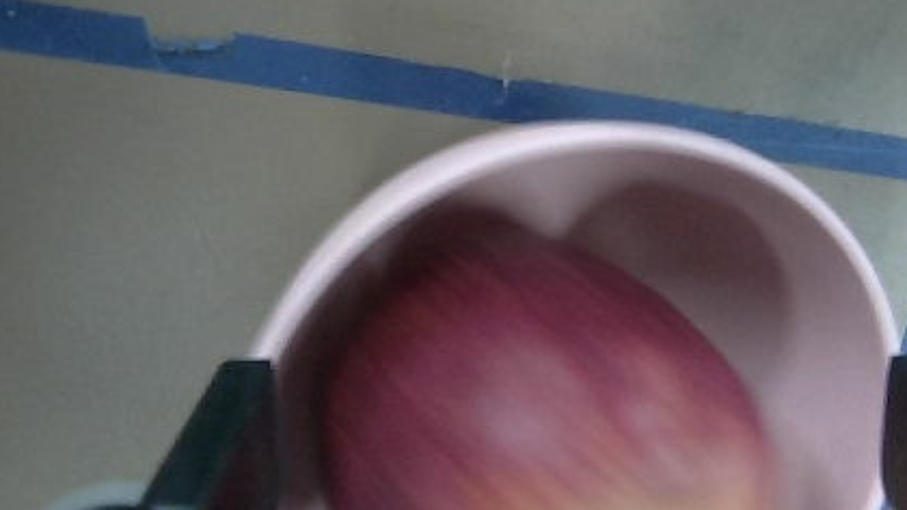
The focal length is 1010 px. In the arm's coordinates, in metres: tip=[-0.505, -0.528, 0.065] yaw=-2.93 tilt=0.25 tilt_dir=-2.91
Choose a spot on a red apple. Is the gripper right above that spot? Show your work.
Red apple: pixel (551, 463)
Going straight down, the gripper lands at: (576, 390)
Error right in the image ≈ -0.006 m
Error up in the image ≈ -0.009 m
Image right, in the arm's axes = (cos(yaw), sin(yaw)) = (cos(-2.93), sin(-2.93)) = (-0.978, -0.210)
Image up, in the arm's axes = (-sin(yaw), cos(yaw)) = (0.210, -0.978)
Move = error right · image right + error up · image up = -0.006 · (-0.978, -0.210) + (-0.009) · (0.210, -0.978) = (0.004, 0.010) m
Goal = tip + move = (-0.505, -0.528) + (0.004, 0.010) = (-0.501, -0.518) m
Length of the move = √(0.004² + 0.010²) = 0.011 m
Lined up (within 0.02 m)? 0.011 < 0.02, so yes
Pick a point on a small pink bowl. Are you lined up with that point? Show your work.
Small pink bowl: pixel (685, 208)
Going straight down, the gripper lands at: (576, 390)
Error right in the image ≈ 0.036 m
Error up in the image ≈ 0.016 m
Image right, in the arm's axes = (cos(yaw), sin(yaw)) = (cos(-2.93), sin(-2.93)) = (-0.978, -0.210)
Image up, in the arm's axes = (-sin(yaw), cos(yaw)) = (0.210, -0.978)
Move = error right · image right + error up · image up = 0.036 · (-0.978, -0.210) + 0.016 · (0.210, -0.978) = (-0.032, -0.023) m
Goal = tip + move = (-0.505, -0.528) + (-0.032, -0.023) = (-0.537, -0.551) m
Length of the move = √((-0.032)² + (-0.023)²) = 0.039 m
Lined up (within 0.02 m)? 0.039 ≥ 0.02, so no
